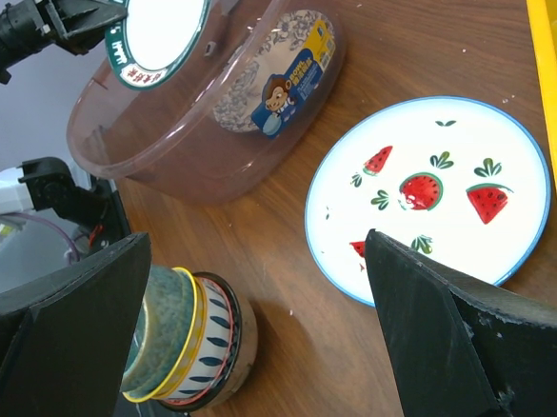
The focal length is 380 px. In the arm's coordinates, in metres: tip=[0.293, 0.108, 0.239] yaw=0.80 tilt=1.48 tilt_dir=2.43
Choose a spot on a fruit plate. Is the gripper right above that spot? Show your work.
Fruit plate: pixel (432, 198)
Going straight down, the gripper lands at: (417, 341)
Error right in the image ≈ 0.044 m
Error up in the image ≈ 0.110 m
Image right, in the arm's axes = (cos(yaw), sin(yaw)) = (cos(0.80), sin(0.80)) = (0.697, 0.717)
Image up, in the arm's axes = (-sin(yaw), cos(yaw)) = (-0.717, 0.697)
Move = error right × image right + error up × image up = 0.044 × (0.697, 0.717) + 0.110 × (-0.717, 0.697) = (-0.048, 0.108) m
New position = tip + move = (0.293, 0.108) + (-0.048, 0.108) = (0.245, 0.216) m
Distance to move = √((-0.048)² + 0.108²) = 0.118 m
Lined up (within 0.02 m)? 0.118 ≥ 0.02, so no
